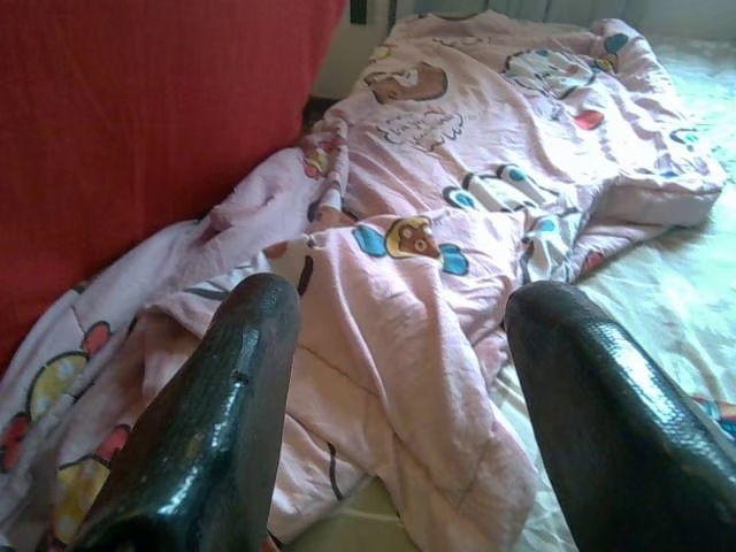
**From the camera's point of view, which is nearer: pixel (520, 192) or pixel (446, 397)?
Options: pixel (520, 192) | pixel (446, 397)**
pixel (446, 397)

**Pixel (311, 408) to pixel (372, 300), how far?
Options: 2.2 inches | 7.7 inches | 3.3 inches | 5.0 inches**
3.3 inches

**How far from pixel (423, 183) is pixel (152, 169)?
Options: 7.2 inches | 2.8 inches | 4.5 inches | 11.5 inches**
11.5 inches

**Camera distance of pixel (152, 169)?
Options: 7.5 inches | 14.2 inches**
14.2 inches

